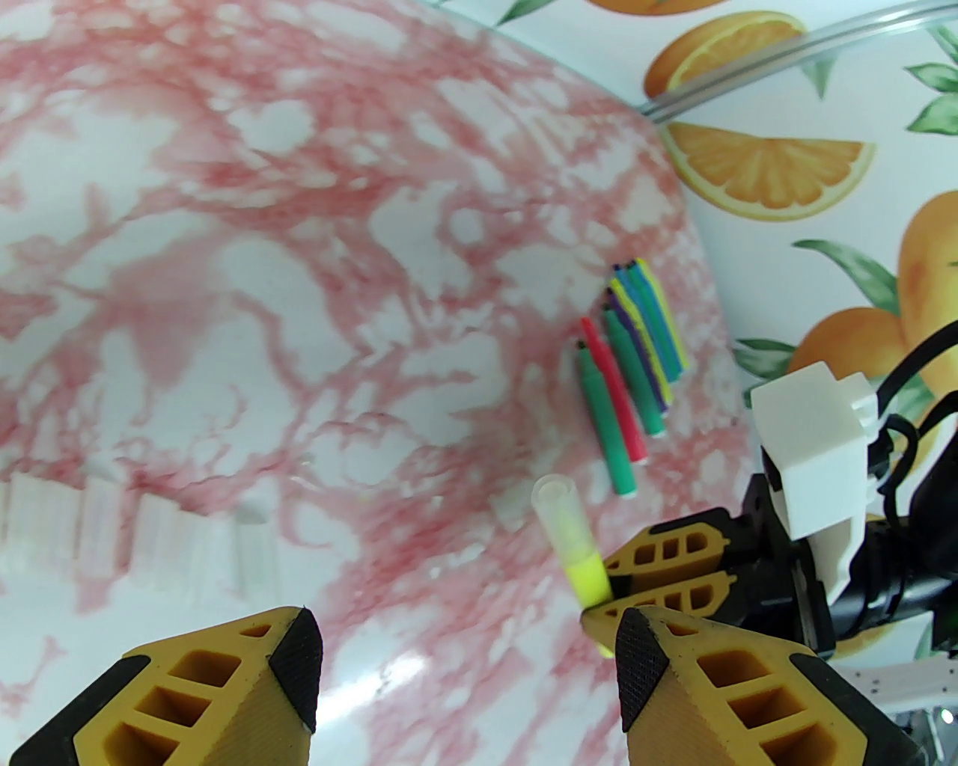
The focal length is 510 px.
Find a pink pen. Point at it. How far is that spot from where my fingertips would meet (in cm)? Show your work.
Where the fingertips would meet: at (439, 619), depth: about 9.2 cm
Pink pen: at (600, 349), depth: about 36.4 cm
Ahead = object depth - fingertip depth = 36.4 - 9.2 = 27.2 cm
Right of the fingertips: about 10.4 cm
Down from the fingertips: about -7.2 cm
Straight-line distance = sqrt(ahead^2 + right^2 + down^2) = sqrt(27.2^2 + 10.4^2 + (-7.2)^2) = 30.0 cm
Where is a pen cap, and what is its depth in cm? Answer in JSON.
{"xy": [557, 503], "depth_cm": 16.5}
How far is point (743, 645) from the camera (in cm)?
6.7
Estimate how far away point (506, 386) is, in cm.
30.4
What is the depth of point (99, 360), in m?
0.156
